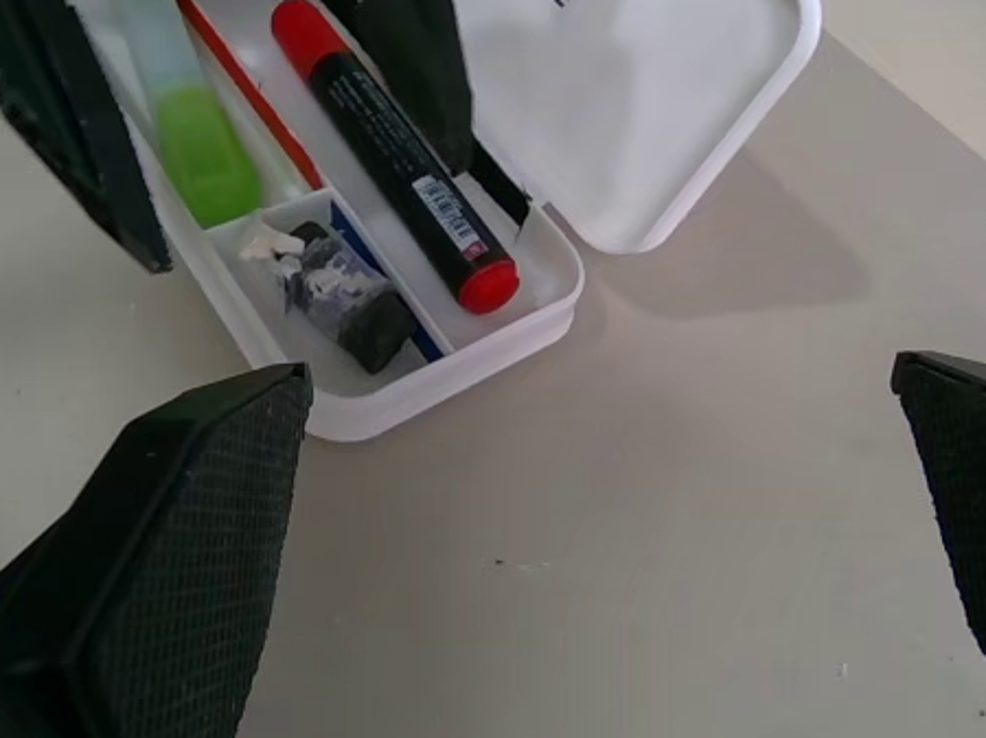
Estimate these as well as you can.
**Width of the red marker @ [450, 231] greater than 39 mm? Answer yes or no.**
No.

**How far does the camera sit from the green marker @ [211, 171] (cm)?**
I'd say 22.3 cm.

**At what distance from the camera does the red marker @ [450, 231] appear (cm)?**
22.8 cm, roughly.

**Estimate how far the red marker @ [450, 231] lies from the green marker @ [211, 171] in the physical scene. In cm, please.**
Somewhere around 6.3 cm.

